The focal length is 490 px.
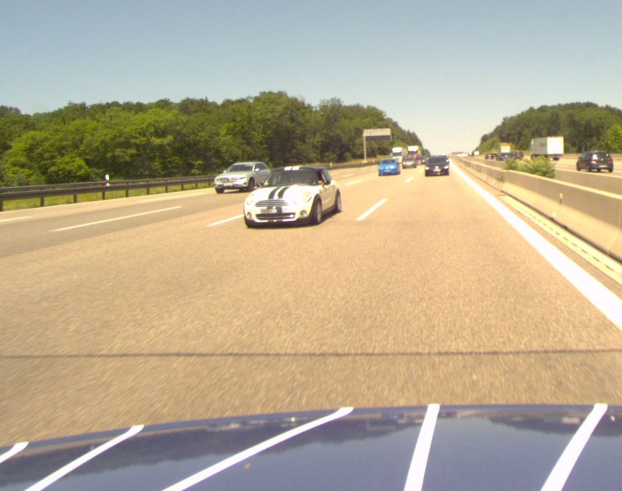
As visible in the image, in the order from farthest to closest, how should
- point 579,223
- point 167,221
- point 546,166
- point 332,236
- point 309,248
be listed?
point 546,166, point 167,221, point 332,236, point 309,248, point 579,223

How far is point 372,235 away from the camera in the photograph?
34.5 feet

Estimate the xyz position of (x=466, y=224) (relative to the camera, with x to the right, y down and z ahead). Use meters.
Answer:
(3.44, -0.41, 10.47)

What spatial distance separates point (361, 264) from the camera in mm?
7853

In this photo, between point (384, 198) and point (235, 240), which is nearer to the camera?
point (235, 240)

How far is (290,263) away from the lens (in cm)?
836

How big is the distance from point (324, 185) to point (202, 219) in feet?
12.3

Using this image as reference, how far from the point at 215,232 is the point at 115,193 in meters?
20.5

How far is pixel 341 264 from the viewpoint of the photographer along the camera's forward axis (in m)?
7.95

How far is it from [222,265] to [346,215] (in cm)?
645

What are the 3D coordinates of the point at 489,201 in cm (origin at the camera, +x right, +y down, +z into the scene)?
(548, -127, 1437)

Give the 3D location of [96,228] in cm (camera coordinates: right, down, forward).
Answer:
(-534, -59, 1500)

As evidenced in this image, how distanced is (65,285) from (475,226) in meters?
7.07

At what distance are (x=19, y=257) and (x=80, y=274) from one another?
2.73 meters

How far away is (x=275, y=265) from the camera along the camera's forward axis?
8.20m

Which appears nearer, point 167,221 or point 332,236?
point 332,236

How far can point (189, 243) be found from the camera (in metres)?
11.3

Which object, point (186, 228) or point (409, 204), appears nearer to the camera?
point (186, 228)

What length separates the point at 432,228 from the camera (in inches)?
428

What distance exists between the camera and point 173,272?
8434 millimetres

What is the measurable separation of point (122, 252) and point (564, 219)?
849 cm

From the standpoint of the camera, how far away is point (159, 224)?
1518cm

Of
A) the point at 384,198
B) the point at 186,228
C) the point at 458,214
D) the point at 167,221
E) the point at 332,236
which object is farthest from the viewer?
the point at 384,198
